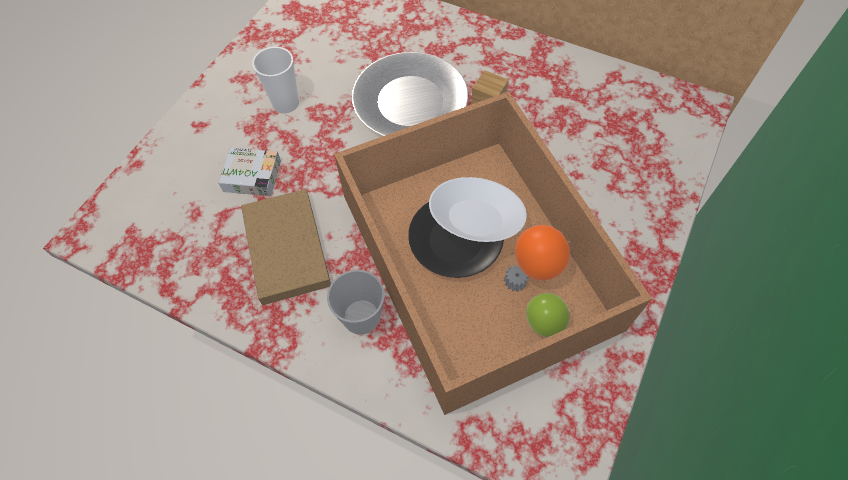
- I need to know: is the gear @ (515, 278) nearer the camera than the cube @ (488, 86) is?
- Yep
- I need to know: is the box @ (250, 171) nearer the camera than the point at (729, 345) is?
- Nope
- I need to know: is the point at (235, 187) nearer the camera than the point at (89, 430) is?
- Yep
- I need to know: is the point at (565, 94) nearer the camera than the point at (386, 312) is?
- Nope
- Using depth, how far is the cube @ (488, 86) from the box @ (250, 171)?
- 17.4 inches
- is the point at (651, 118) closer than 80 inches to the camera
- Yep
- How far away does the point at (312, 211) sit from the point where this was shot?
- 39.3 inches
